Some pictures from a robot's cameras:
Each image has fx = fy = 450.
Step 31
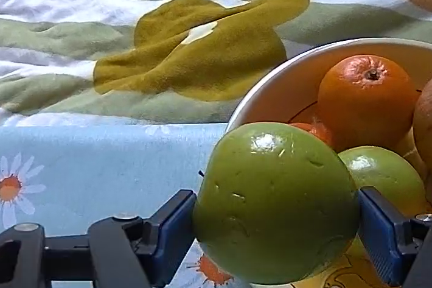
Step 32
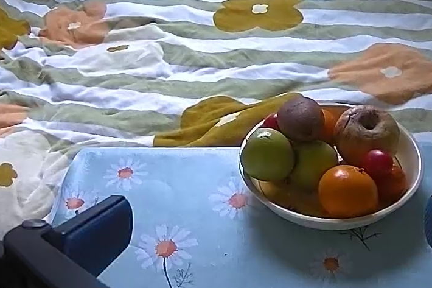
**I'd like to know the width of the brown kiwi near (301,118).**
1.9 in

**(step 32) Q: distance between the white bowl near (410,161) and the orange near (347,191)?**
4.4 in

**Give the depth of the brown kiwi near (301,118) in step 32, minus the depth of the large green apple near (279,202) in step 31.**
13.8 in

